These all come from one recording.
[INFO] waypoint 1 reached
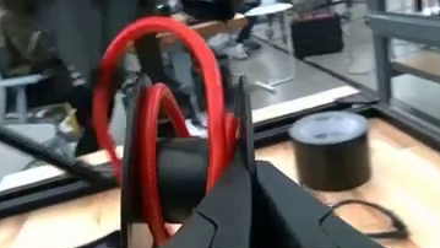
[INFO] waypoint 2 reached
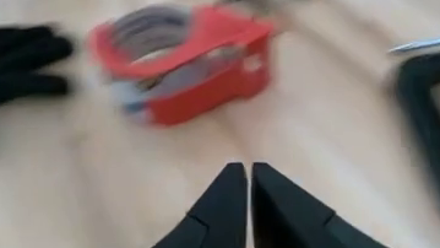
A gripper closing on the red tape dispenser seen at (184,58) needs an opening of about 120 mm.
